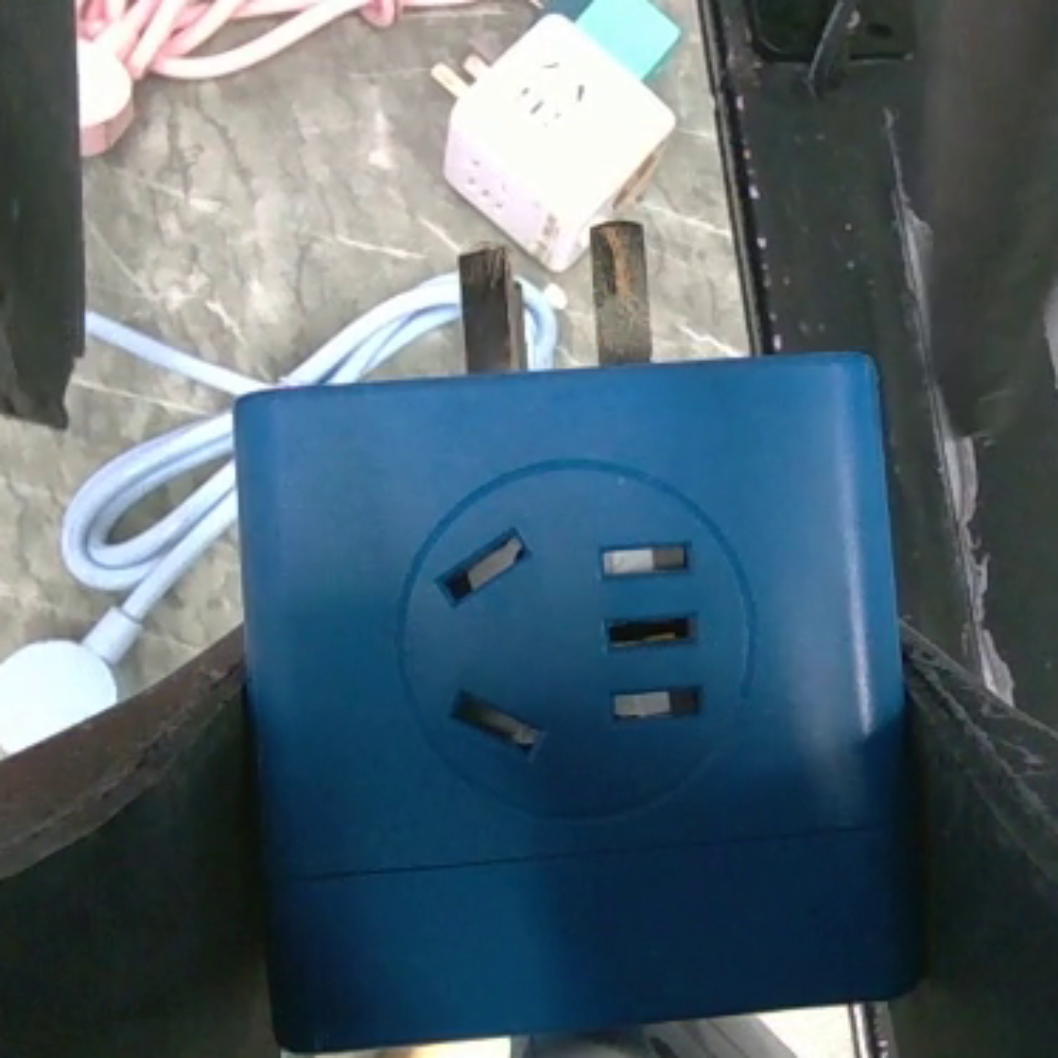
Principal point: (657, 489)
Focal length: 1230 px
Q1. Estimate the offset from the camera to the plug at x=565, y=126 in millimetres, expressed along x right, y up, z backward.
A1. -31, 121, -407

